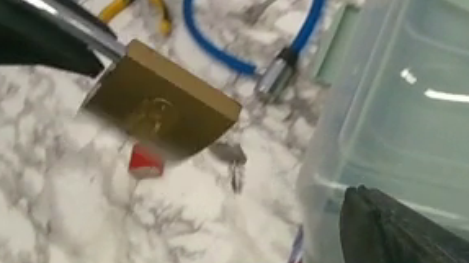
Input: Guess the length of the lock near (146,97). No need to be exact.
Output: ~5 centimeters.
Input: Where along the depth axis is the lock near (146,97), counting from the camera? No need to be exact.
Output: ~25 centimeters.
